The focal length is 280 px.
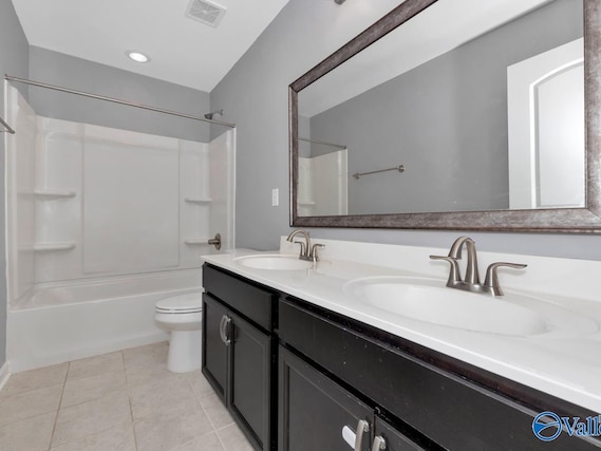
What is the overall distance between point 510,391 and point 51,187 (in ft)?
10.4

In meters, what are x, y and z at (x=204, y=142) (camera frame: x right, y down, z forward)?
(-1.05, -0.91, 3.08)

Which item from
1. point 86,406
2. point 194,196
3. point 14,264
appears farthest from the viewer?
point 194,196

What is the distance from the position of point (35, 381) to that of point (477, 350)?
91.9 inches

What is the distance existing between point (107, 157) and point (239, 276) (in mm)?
2210

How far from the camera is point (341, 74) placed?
1.42 m

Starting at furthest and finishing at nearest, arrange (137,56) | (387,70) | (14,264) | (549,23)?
(137,56), (14,264), (387,70), (549,23)

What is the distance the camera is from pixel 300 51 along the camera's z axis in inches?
66.9

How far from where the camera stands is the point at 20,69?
205cm

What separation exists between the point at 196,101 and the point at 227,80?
566mm

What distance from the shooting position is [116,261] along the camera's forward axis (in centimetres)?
264

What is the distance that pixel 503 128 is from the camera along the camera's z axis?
87 centimetres

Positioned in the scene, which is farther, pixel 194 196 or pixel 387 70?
pixel 194 196

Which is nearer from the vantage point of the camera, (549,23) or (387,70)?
(549,23)

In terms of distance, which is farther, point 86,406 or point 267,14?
point 267,14

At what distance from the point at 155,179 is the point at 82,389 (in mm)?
1877

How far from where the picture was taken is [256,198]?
2159mm

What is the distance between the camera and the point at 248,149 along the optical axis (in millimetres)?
2250

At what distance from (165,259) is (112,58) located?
6.08ft

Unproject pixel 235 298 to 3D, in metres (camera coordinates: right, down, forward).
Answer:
(-0.28, 0.32, 1.22)

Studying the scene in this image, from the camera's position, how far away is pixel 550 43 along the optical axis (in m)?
0.77

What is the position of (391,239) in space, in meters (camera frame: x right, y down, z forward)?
(0.39, 0.06, 1.18)

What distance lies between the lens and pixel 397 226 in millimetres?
1146
